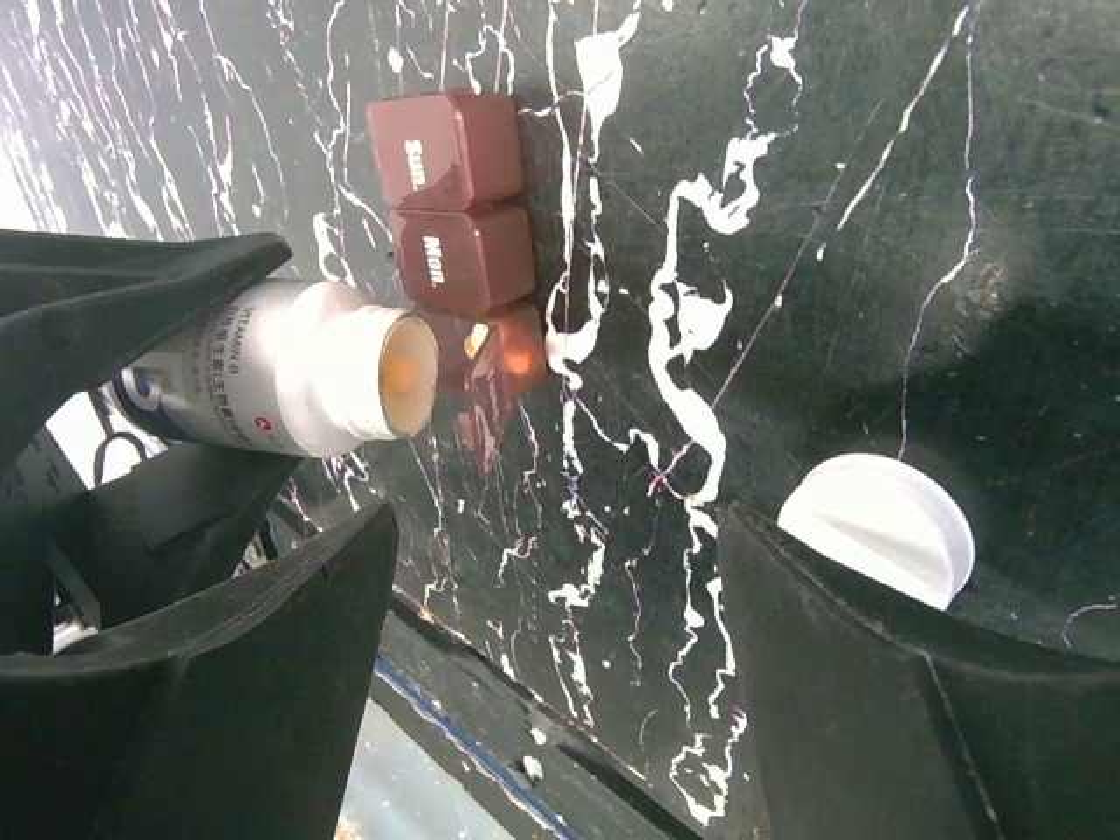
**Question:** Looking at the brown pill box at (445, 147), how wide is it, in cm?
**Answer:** about 2.7 cm

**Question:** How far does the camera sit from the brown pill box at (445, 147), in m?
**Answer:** about 0.172 m

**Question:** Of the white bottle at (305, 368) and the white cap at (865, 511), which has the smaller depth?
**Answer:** the white cap

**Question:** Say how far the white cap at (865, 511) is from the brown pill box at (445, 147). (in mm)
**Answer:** about 132 mm

